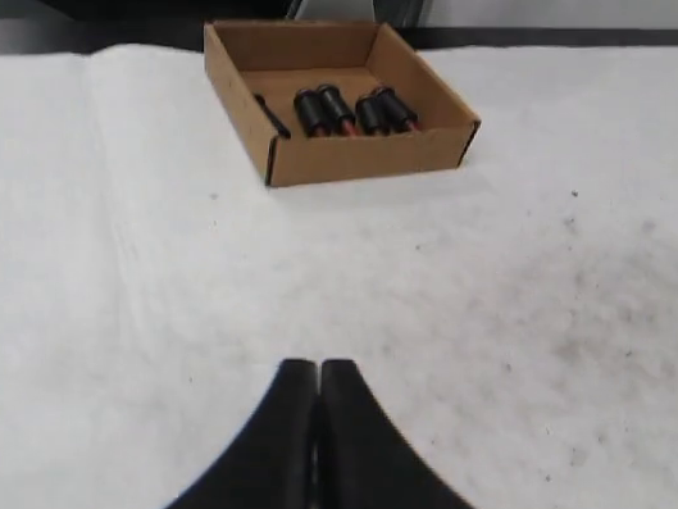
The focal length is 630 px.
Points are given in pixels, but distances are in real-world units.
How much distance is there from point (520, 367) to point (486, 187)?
158mm

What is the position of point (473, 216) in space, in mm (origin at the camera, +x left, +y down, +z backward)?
(-88, -25, -420)

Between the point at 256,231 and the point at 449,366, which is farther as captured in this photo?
the point at 256,231

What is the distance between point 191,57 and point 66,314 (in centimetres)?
27.6

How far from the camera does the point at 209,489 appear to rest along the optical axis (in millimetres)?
74

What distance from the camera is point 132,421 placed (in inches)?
10.28

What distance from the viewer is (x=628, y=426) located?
0.316 m

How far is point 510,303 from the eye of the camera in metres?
0.365

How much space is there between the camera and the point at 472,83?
0.567m

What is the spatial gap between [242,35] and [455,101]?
17.1 cm

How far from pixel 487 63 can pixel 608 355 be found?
13.76 inches

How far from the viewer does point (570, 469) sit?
0.290 meters

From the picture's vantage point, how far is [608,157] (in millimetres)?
516

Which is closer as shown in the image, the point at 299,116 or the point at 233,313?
the point at 233,313

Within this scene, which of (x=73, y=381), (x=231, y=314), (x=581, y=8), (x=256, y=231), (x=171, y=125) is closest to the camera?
(x=73, y=381)

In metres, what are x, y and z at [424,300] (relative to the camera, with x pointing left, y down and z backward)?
(-0.047, 0.025, -0.352)

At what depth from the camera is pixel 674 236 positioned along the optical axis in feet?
1.475
